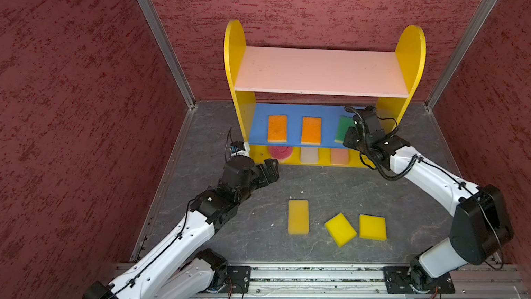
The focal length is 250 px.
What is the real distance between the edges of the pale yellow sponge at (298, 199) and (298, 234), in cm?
11.8
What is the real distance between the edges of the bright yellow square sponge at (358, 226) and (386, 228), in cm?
9.0
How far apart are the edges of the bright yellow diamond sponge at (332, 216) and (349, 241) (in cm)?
9.2
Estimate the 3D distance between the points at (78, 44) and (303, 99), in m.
0.86
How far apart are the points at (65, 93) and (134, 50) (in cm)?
30.7
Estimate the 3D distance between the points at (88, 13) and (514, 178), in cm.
132.4
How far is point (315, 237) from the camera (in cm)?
83.8
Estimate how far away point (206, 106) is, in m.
1.22
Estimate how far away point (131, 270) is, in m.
0.43
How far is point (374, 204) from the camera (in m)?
0.91
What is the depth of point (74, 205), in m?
0.63
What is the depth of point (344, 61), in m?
0.79
